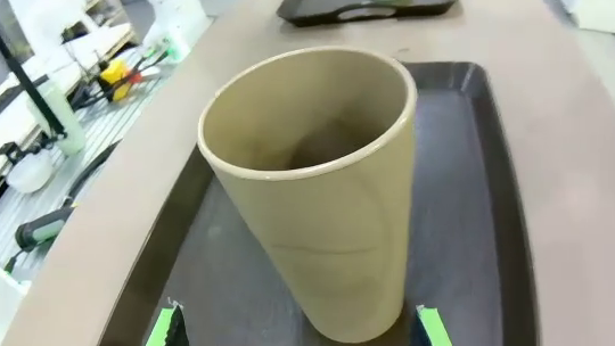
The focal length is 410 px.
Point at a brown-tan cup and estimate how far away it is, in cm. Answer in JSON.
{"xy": [306, 137], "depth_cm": 21.3}
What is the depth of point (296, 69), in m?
0.19
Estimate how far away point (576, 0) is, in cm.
185.5
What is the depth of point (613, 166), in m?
0.28
